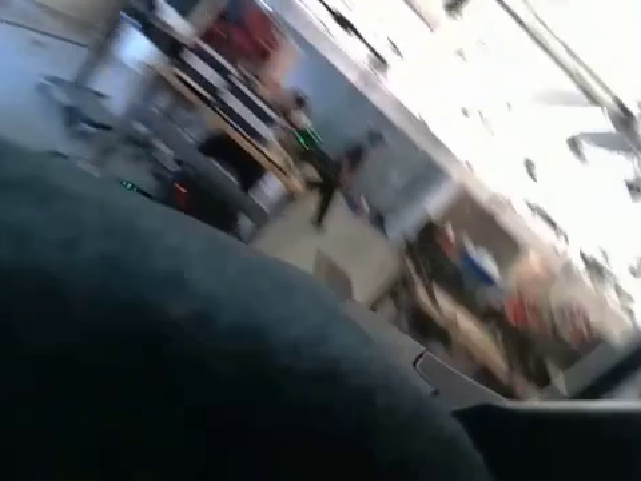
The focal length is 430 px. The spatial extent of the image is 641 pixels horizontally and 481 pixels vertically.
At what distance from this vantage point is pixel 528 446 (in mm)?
37

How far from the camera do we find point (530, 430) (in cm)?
3.7

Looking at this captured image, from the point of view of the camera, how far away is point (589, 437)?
0.123 ft

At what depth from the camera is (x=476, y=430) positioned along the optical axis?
42 mm

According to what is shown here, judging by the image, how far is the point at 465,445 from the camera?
4.4 centimetres
